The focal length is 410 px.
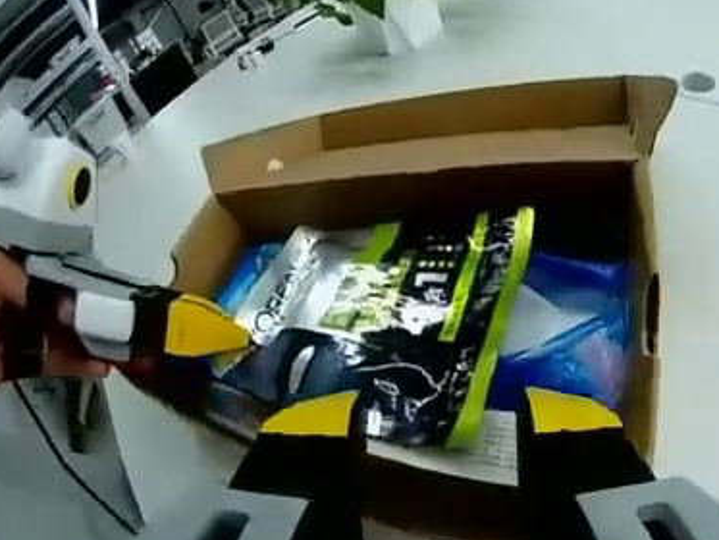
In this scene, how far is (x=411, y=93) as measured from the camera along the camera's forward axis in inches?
18.09

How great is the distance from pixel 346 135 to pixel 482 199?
0.764 ft

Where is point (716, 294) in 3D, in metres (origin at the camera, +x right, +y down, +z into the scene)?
(0.191, 0.021, 0.158)

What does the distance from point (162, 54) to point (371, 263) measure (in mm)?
2782

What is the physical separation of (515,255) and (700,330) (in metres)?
0.115

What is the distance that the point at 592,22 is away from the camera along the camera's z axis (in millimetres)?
393

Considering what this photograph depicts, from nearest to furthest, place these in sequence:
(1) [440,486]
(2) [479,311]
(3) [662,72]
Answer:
(1) [440,486], (2) [479,311], (3) [662,72]

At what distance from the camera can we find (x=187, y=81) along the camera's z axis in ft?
7.799

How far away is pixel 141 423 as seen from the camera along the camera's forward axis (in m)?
0.323

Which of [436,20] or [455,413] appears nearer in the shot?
[455,413]

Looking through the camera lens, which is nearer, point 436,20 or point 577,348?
point 577,348

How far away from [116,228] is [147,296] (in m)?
0.650

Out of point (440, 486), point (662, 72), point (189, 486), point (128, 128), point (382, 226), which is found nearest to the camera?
point (440, 486)

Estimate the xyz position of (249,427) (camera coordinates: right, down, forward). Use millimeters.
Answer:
(-67, 93, 222)

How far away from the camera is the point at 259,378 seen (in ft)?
0.654

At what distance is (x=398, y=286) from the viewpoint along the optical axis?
7.49 inches

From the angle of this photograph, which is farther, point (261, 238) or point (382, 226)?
point (261, 238)

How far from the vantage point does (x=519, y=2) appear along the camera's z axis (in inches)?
21.02

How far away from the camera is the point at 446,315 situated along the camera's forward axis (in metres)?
0.164

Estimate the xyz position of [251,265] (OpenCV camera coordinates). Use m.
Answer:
(-0.086, -0.002, 0.314)

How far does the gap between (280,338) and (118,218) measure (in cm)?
72.2

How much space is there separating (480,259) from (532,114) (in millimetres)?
178

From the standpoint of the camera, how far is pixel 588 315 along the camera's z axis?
0.446ft
